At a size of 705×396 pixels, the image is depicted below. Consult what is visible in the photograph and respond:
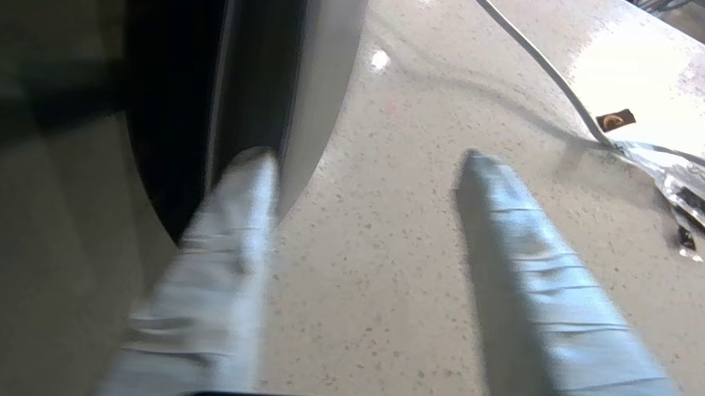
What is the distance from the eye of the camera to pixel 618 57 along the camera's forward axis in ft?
1.731

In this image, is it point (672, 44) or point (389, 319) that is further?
point (672, 44)

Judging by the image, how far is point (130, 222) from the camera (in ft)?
0.921

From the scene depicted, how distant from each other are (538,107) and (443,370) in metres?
0.263

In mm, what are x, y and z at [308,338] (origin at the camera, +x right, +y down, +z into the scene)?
(-26, 80, 282)

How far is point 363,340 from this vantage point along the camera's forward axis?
0.958 ft

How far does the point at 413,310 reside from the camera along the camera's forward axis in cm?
31.3

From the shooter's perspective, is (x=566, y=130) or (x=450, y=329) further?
(x=566, y=130)

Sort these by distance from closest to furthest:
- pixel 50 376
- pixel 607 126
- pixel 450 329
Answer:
pixel 50 376 < pixel 450 329 < pixel 607 126

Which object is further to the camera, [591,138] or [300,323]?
[591,138]

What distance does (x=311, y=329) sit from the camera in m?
0.286

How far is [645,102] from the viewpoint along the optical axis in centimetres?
50.1

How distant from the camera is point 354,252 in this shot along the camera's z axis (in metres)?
0.321

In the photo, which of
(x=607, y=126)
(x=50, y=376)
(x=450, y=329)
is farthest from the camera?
(x=607, y=126)

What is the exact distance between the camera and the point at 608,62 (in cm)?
51.8

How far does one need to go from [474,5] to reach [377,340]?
0.361m

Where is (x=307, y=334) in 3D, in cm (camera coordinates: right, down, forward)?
(-2.6, 7.8, 28.3)

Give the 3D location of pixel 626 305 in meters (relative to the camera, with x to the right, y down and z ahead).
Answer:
(0.196, 0.077, 0.369)

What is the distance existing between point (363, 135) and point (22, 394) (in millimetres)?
262

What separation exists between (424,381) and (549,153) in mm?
232

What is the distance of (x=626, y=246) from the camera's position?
0.400m

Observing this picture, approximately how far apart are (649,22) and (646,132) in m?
0.185

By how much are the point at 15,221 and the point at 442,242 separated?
0.260 m
